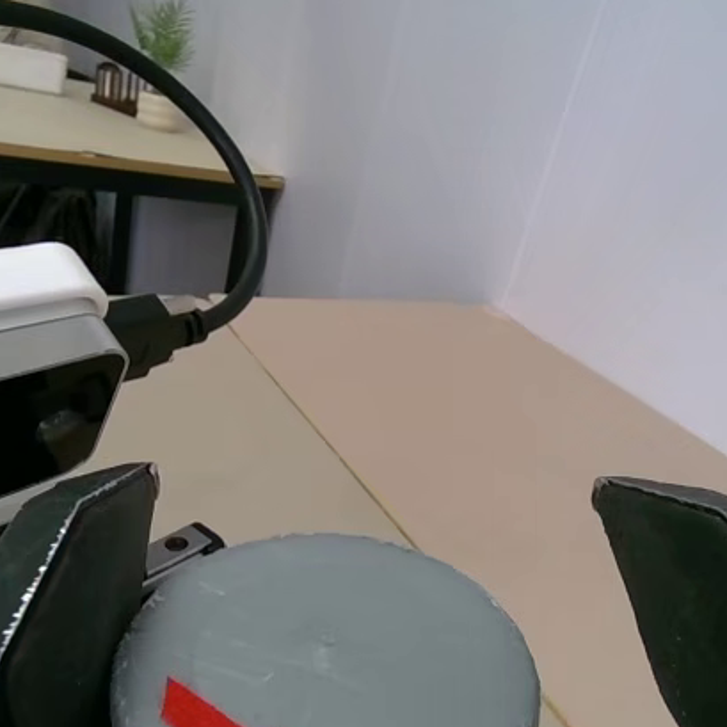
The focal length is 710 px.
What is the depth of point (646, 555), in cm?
8.7
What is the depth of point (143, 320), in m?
0.160
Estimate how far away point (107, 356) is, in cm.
12.8
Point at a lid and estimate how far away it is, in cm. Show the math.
Location: (320, 685)
Opposite edges: (123, 644), (539, 712)
Size in the image = sqrt((539 - 123)**2 + (712 - 644)**2) = 422 px
Physical size ~ 4.7 cm
Distance from the camera = focal length * physical size / size in the image = 710 * 4.7 / 422 = 7.9 cm
